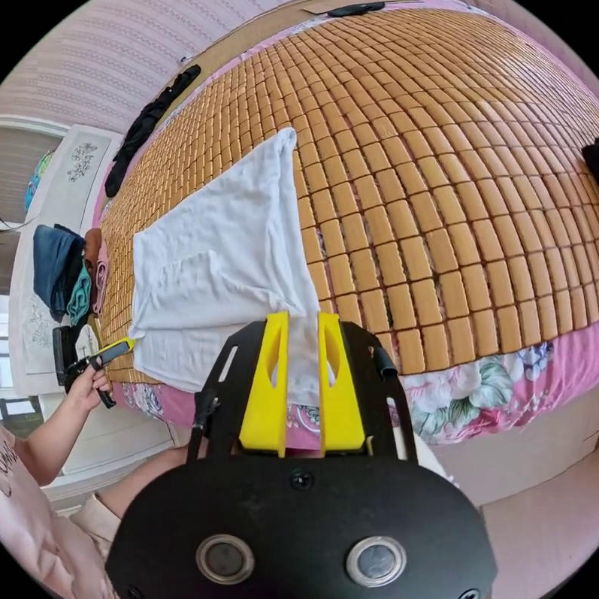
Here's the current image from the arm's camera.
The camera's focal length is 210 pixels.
Could you check which is nearer to the camera, the surface at <333, 227> or the surface at <276, 394>?
surface at <276, 394>
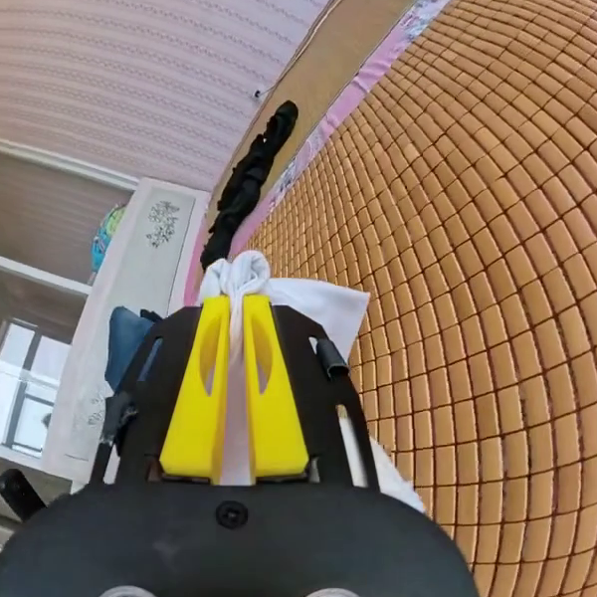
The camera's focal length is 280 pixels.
Could you check which is nearer to the camera, the surface at <366, 170> or the surface at <38, 415>?
surface at <366, 170>
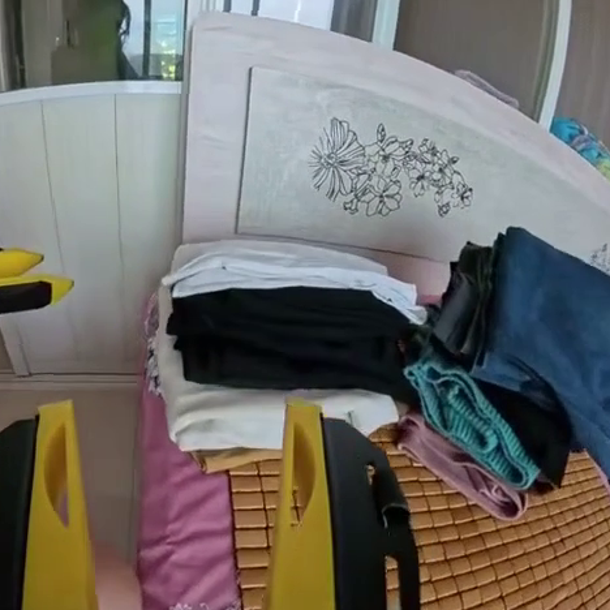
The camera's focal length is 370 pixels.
Could you check which is nearer to the camera, the surface at <433, 490> or the surface at <52, 360>?
surface at <433, 490>
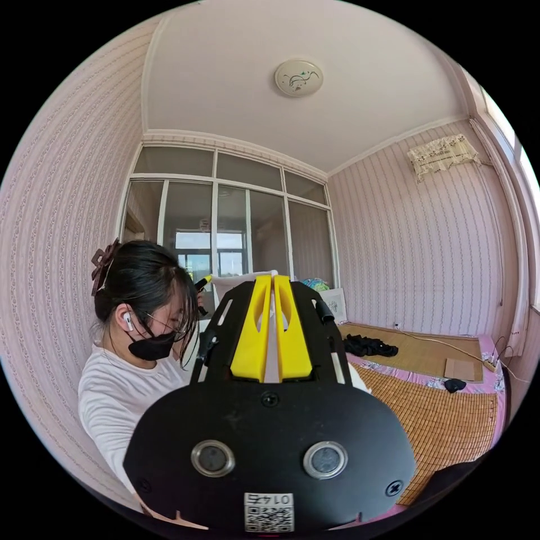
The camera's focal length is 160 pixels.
Could you check which is nearer to the camera, the surface at <230, 136> or the surface at <364, 235>?
surface at <230, 136>
